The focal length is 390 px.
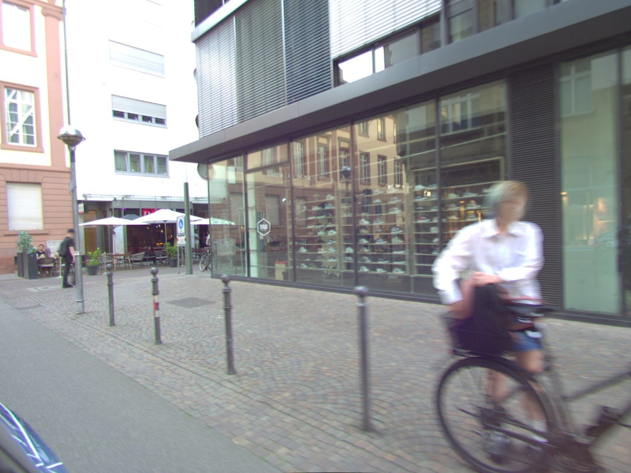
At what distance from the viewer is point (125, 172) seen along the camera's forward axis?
876 inches

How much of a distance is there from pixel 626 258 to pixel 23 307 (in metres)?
12.6

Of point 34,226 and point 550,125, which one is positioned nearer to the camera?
point 550,125

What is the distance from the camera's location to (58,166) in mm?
19785

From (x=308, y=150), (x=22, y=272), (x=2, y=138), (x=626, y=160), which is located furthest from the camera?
(x=2, y=138)

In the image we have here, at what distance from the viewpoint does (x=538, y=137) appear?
570 centimetres

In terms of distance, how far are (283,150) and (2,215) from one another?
609 inches

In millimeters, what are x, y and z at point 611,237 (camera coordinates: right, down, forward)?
(4163, 14, 5347)

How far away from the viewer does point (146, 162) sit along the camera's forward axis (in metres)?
23.3

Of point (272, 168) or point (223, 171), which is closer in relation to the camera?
point (272, 168)

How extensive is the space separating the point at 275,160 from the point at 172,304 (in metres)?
4.65

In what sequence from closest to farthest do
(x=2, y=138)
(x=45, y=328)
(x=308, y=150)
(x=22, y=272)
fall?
(x=45, y=328) < (x=308, y=150) < (x=22, y=272) < (x=2, y=138)

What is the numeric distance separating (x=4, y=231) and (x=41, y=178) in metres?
2.79

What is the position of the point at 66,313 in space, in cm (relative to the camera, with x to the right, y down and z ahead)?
(-533, 160, 869)

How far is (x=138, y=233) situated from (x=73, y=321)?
19.5 meters

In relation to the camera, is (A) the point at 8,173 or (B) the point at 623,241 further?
(A) the point at 8,173

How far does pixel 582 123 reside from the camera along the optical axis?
5640mm

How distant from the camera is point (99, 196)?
69.0 feet

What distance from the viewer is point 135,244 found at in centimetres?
2584

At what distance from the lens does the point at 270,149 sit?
36.2ft

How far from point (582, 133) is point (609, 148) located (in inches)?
17.2

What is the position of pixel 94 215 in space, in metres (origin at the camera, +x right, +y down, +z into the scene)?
(-12.08, -1.15, 22.15)

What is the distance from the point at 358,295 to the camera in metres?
8.34
